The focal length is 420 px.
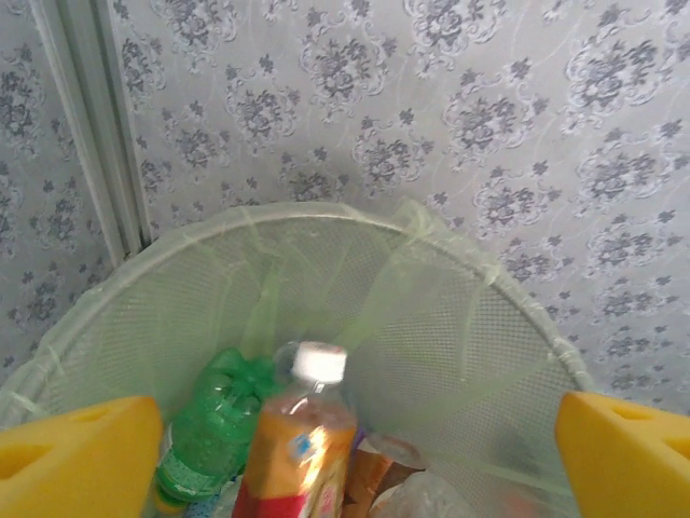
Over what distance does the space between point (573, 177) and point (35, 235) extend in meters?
0.464

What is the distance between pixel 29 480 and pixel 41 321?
454 mm

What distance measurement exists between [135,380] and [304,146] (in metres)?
0.237

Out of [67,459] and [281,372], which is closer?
[67,459]

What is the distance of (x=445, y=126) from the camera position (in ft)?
1.089

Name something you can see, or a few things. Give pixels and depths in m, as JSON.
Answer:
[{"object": "orange-brown bottle", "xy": [297, 442], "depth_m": 0.230}, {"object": "green bottle", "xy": [210, 426], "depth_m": 0.266}, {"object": "bin", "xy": [474, 271], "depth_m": 0.243}]

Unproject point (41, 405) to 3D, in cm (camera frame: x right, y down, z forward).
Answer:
(-11.4, 5.4, 15.4)

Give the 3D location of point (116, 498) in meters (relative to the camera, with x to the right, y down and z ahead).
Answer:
(-0.044, 0.045, 0.078)

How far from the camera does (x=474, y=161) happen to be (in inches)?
13.80

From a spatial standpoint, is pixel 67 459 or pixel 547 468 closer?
pixel 67 459

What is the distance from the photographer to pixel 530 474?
0.790 ft

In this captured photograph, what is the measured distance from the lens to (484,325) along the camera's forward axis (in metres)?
0.253

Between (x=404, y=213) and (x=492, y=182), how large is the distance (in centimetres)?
15.0

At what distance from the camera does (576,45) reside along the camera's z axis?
26.9 cm

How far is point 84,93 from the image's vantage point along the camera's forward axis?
35.0 cm

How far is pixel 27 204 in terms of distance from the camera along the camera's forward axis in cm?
35.0

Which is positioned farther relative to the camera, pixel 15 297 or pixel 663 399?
pixel 663 399

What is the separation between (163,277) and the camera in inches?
7.99
